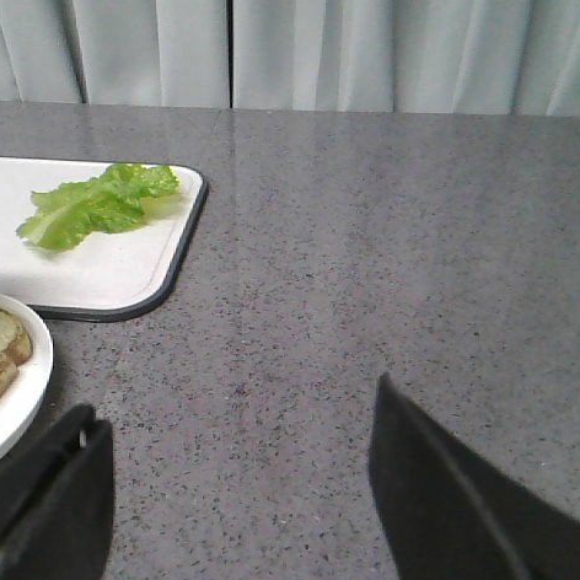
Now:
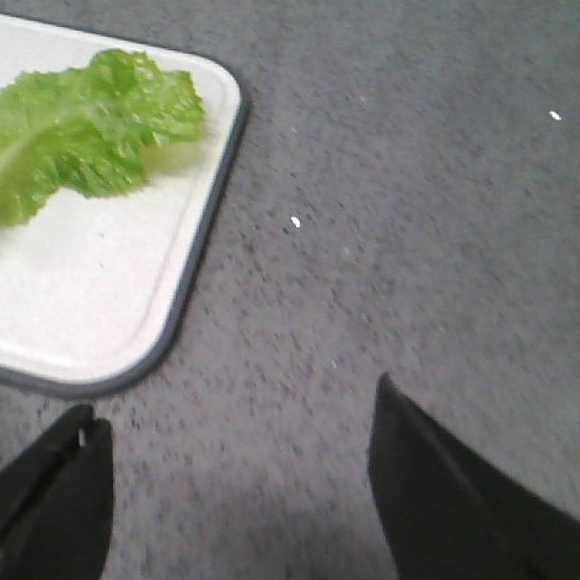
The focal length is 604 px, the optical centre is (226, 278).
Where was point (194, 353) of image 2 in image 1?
[183, 296]
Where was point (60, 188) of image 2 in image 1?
[92, 232]
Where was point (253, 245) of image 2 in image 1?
[216, 247]
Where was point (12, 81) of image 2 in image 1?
[56, 187]
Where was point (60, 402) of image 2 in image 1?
[103, 324]
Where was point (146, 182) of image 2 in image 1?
[146, 224]
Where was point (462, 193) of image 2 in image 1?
[348, 211]
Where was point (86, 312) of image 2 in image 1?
[115, 281]
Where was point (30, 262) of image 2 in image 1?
[77, 264]
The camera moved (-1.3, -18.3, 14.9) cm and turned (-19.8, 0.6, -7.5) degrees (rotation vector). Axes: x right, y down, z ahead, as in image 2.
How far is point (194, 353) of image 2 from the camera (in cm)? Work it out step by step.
In image 1: (183, 296)
Lens distortion: small
Without the rotation = (183, 296) rotated by (19.8, -0.6, 7.5) degrees = (186, 74)
Shift in y = 74 − 353 = -279 px
Pixels from centre = 74 − 278 = -204 px
Depth = (focal length × move down − pixels from centre × move ahead) / shift = (604 × (-18.3) − (-204) × 14.9) / (-279) = (-11053.2 − (-3039.6)) / (-279) = -8013.6 / (-279) = 28.7 cm
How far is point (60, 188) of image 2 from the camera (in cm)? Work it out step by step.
In image 1: (92, 232)
Lens distortion: small
Without the rotation = (92, 232) rotated by (19.8, -0.6, 7.5) degrees = (94, -13)
Shift in y = -13 − 188 = -201 px
Pixels from centre = -13 − 278 = -291 px
Depth = (focal length × move down − pixels from centre × move ahead) / shift = (604 × (-18.3) − (-291) × 14.9) / (-201) = (-11053.2 − (-4335.9)) / (-201) = -6717.3 / (-201) = 33.4 cm
